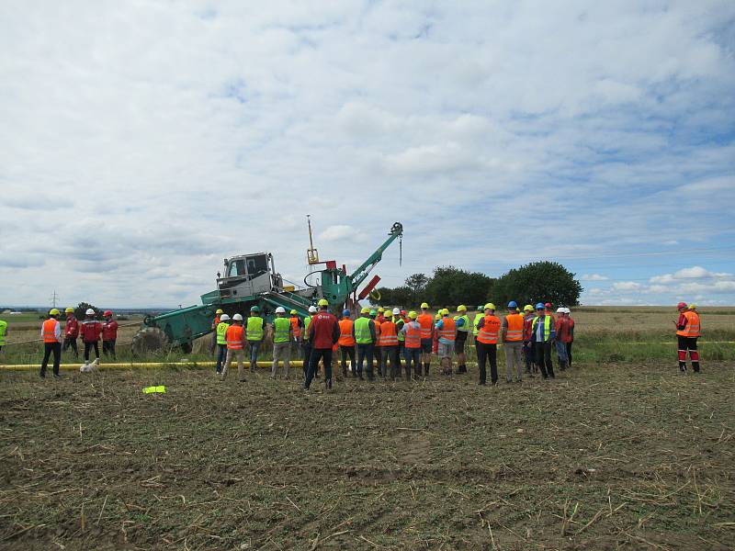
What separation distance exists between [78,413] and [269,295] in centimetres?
1022

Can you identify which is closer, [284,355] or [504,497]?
[504,497]

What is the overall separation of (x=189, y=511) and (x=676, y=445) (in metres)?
5.45

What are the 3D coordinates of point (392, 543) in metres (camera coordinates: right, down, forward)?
(0.19, 2.03, 4.16)

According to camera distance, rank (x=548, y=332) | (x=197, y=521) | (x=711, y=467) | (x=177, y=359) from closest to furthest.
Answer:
(x=197, y=521) → (x=711, y=467) → (x=548, y=332) → (x=177, y=359)

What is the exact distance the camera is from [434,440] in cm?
689

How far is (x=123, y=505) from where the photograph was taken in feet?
16.1

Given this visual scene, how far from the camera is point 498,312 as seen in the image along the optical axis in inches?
2331

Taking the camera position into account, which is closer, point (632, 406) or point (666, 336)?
point (632, 406)

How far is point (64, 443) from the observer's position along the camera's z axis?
22.9 feet

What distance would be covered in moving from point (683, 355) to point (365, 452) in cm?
1001

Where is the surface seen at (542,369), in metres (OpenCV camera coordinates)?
(3.94, 2.12, 12.31)

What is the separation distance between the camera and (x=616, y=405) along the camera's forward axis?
28.7 ft

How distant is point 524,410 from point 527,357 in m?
5.39

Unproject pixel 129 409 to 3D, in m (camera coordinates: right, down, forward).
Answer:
(-3.91, 2.19, 8.97)

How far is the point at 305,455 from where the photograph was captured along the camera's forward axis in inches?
248

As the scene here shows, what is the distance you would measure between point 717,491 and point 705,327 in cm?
3048

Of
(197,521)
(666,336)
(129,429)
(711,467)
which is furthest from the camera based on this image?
(666,336)

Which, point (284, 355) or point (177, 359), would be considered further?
point (177, 359)

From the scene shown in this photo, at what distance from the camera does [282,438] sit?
279 inches

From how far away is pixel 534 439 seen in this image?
675 cm

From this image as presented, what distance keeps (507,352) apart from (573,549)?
8.04 metres

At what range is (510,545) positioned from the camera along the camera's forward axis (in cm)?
408
